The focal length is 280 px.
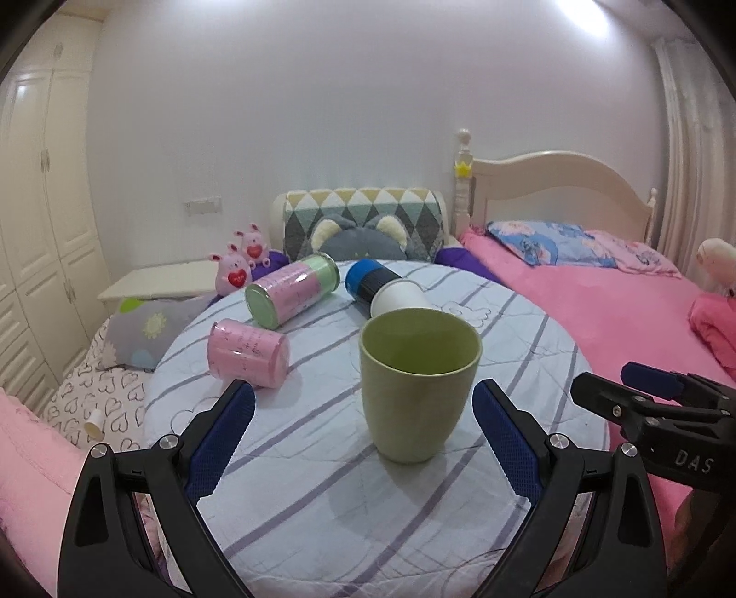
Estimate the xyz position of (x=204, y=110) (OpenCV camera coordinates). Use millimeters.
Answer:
(-769, -943, 995)

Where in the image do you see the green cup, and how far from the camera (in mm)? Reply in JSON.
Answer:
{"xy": [416, 384], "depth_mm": 144}

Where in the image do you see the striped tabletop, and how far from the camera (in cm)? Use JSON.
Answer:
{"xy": [322, 497], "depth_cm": 16.5}

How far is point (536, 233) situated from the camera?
1.089 m

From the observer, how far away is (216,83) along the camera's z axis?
930mm

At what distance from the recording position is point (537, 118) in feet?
3.368

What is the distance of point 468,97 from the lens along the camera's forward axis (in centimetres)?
100.6

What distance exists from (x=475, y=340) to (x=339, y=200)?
108.0 cm

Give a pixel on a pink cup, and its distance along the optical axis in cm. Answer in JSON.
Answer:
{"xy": [249, 352], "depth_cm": 24.1}

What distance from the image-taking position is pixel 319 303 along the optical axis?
423mm

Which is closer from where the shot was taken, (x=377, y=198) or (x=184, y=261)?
(x=377, y=198)

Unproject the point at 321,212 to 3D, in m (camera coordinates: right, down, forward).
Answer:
(-0.165, -0.365, 1.111)

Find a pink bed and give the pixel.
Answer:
[621,313]

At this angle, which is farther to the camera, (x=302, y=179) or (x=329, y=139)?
(x=302, y=179)

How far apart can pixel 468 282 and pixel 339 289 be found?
0.227 m

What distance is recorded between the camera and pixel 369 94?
101.6 centimetres

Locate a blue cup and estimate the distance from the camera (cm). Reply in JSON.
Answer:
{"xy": [368, 285], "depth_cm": 36.5}

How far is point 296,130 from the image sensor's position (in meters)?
1.095

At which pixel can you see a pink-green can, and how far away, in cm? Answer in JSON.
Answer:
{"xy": [290, 295], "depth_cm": 35.5}

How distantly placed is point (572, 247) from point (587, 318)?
0.592 metres

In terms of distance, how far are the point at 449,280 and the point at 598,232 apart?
1.553 m

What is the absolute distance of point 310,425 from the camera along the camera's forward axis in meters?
0.226

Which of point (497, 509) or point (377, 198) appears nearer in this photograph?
point (497, 509)
